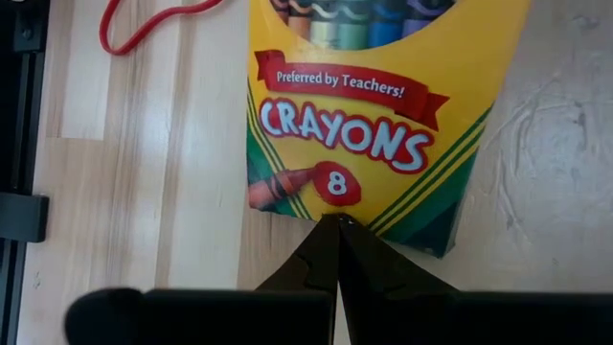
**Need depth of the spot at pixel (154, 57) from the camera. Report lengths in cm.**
14.4 centimeters

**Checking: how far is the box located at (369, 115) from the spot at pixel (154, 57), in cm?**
10.9 centimeters

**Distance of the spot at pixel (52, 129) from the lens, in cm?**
16.8 centimeters

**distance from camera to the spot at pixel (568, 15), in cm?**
9.0 centimeters

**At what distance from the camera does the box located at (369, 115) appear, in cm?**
9.4 centimeters

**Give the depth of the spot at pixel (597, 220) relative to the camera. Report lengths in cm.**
8.6 centimeters

